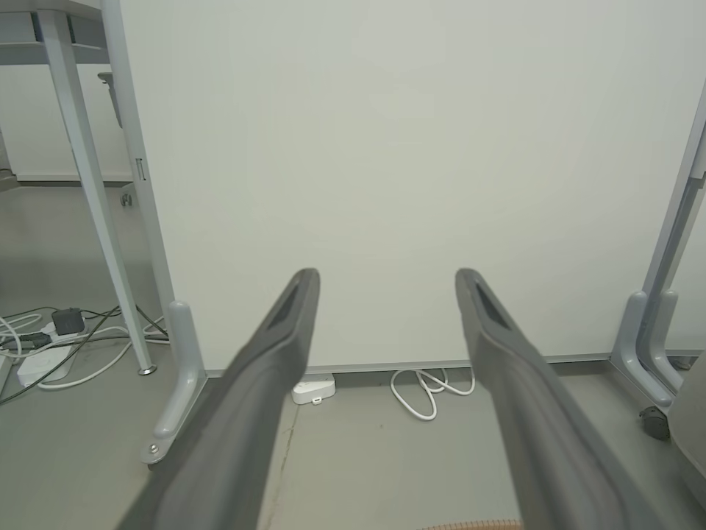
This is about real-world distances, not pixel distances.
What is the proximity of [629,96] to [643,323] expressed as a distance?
51.8 centimetres

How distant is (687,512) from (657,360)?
0.336 metres

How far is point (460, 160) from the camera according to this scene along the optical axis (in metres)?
0.616

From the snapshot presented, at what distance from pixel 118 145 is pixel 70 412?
8.210 feet

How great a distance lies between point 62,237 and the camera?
1.862m

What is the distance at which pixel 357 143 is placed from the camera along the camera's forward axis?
0.610 meters

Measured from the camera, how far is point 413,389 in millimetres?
833

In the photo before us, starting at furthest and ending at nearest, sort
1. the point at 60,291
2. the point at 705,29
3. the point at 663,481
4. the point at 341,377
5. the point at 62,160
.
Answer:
the point at 62,160
the point at 60,291
the point at 341,377
the point at 663,481
the point at 705,29

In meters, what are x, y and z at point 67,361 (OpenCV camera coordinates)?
(-0.707, 0.240, 0.966)

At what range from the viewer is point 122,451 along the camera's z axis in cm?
72.9

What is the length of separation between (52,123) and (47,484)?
3.079 metres

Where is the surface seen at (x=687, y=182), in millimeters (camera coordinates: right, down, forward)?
(665, -165, 620)

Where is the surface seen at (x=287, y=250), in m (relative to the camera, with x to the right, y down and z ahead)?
(-0.120, -0.028, 0.695)

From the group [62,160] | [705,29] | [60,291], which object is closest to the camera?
[705,29]

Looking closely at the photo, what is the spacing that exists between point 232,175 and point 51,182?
10.563 feet

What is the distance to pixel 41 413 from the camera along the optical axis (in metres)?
0.825

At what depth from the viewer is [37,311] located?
3.829 ft

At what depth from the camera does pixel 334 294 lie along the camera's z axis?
0.730 metres

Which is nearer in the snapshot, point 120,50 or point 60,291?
point 120,50

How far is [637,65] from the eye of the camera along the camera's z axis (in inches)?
21.16

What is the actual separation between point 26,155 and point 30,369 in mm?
2847

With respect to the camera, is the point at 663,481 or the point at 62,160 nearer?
the point at 663,481

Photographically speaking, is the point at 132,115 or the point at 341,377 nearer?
the point at 132,115
